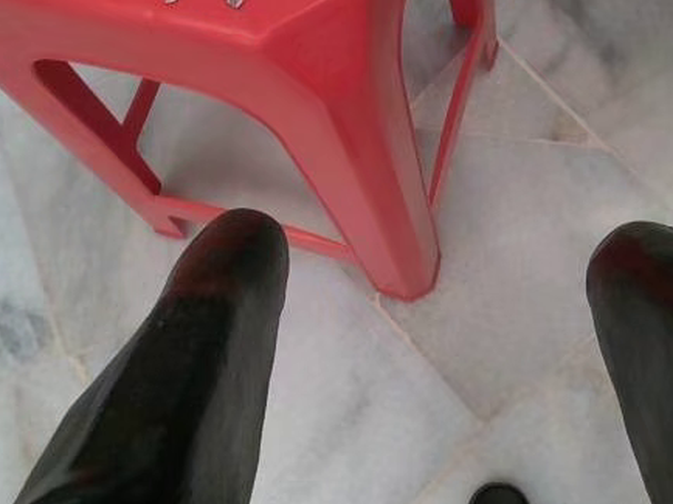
- Camera-wise, the surface at (301, 236) or the surface at (203, 86), which is closer? Answer in a sentence.
- Of the surface at (301, 236) and the surface at (203, 86), the shallower in depth is the surface at (203, 86).
- Can you tell if the surface at (541, 93) is more than 500 mm away from the camera?
- Yes
- distance the surface at (42, 357) and the surface at (301, 236)
Answer in mm. Answer in a sentence.
- The estimated distance from the surface at (301, 236) to the surface at (42, 357) is 355 mm.
